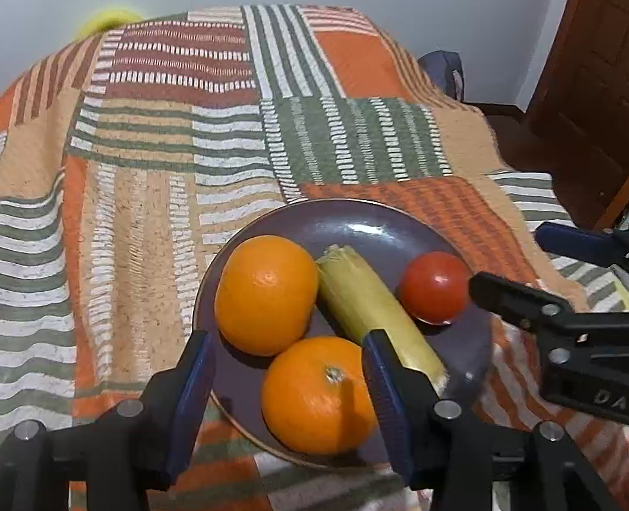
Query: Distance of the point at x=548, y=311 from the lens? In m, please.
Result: 0.120 m
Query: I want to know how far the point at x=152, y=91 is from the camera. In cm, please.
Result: 33.6 cm
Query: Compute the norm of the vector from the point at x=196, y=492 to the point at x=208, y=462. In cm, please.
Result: 1.9 cm
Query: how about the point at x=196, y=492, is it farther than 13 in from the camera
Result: no
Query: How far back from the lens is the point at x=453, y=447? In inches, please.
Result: 2.6 in
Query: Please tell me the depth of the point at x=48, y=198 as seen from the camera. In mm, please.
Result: 255 mm
